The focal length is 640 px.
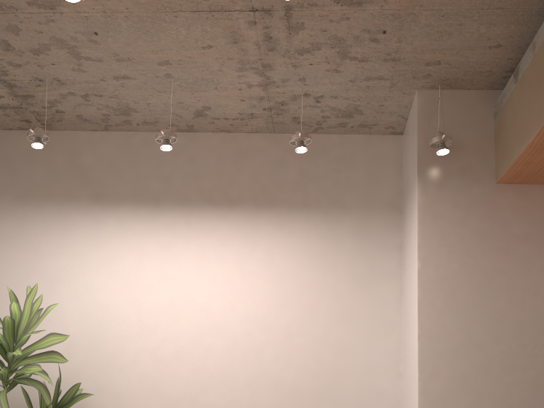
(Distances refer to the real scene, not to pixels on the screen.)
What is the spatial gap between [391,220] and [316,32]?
1605 mm

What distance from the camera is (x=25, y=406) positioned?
4.37 meters

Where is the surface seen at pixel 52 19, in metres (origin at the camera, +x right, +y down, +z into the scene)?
(-1.18, -0.99, 3.48)

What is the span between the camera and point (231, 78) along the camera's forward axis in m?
4.03

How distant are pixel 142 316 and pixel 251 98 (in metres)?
1.69

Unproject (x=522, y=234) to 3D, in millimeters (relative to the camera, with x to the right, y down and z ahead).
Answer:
(1448, 179, 3753)

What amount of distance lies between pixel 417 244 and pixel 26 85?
2717 mm

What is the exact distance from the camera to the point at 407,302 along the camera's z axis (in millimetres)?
4116

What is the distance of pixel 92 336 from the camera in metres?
4.48

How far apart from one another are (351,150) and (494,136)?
1103 mm

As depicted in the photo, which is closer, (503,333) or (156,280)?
(503,333)

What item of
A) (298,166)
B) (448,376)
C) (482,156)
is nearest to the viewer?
(448,376)

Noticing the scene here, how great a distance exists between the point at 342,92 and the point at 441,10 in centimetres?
99

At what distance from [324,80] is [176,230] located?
5.07 ft

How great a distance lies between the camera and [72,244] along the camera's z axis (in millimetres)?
4690

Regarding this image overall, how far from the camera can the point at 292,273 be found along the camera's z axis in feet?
14.8

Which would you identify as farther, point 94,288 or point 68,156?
point 68,156

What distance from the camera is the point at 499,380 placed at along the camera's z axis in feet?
11.6

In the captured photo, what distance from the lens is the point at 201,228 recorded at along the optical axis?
15.3ft

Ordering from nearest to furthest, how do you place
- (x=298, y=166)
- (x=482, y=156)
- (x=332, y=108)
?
(x=482, y=156), (x=332, y=108), (x=298, y=166)

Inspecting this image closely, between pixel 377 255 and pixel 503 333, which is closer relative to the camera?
pixel 503 333

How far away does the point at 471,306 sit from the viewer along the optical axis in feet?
12.0

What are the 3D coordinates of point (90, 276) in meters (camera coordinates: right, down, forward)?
(-1.32, 0.53, 4.61)
